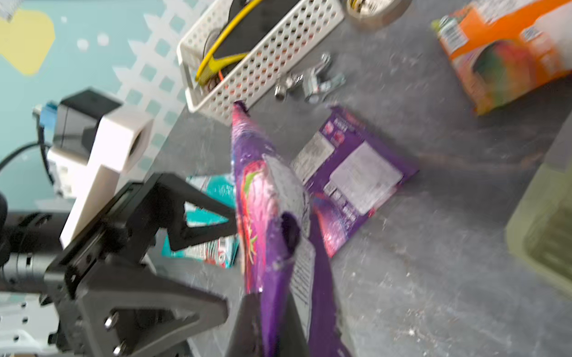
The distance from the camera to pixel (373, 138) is 0.372 meters.
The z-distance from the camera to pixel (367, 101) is 0.414 meters.
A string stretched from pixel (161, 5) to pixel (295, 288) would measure 0.679 meters.
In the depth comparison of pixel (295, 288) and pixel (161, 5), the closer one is pixel (295, 288).
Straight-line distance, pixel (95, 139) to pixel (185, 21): 0.581 meters.
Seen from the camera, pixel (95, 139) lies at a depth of 0.168 meters.
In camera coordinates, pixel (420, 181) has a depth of 0.351 meters.
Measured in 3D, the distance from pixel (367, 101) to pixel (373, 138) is 0.067 meters.
